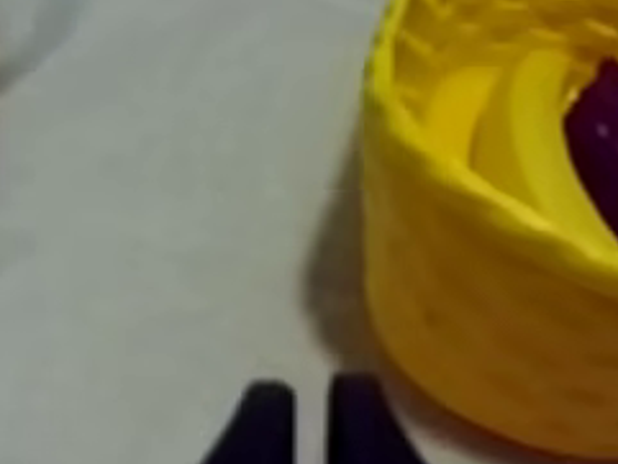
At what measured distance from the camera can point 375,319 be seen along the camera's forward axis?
1.044 ft

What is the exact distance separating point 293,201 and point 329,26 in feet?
0.36

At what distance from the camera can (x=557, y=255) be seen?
0.760 feet

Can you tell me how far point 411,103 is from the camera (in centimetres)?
37.6

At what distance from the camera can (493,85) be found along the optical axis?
42.2 cm

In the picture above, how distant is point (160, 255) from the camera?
1.111 ft

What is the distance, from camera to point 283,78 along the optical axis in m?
0.41

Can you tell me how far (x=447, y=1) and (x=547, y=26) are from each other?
59mm

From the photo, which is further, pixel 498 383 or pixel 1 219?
pixel 1 219

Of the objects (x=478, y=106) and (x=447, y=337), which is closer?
(x=447, y=337)

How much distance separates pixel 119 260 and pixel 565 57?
8.44 inches

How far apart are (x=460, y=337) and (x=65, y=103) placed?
0.616ft

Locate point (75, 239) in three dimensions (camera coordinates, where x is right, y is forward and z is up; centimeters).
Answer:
(-8.0, 33.6, -0.3)

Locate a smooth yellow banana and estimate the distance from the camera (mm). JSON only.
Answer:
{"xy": [501, 121], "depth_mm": 378}

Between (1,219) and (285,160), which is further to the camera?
(285,160)

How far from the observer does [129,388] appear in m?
0.30

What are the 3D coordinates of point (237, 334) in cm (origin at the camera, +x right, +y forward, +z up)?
(-2.3, 32.4, -3.3)

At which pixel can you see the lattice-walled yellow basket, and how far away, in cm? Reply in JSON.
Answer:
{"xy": [593, 339], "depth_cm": 24.9}

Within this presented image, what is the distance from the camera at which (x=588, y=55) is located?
0.42 metres
